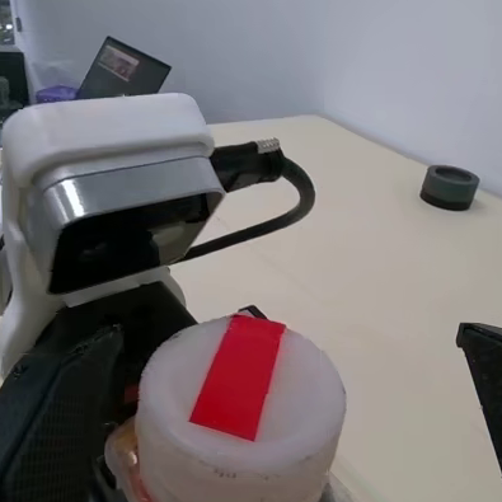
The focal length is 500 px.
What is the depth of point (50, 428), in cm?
6.9
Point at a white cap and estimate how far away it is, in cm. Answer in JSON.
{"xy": [234, 488], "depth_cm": 8.0}
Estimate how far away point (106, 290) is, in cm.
14.6
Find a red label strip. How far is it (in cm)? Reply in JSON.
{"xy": [234, 393], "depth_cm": 8.8}
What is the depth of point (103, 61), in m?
0.94
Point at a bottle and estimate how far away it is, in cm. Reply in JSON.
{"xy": [223, 458], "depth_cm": 7.9}
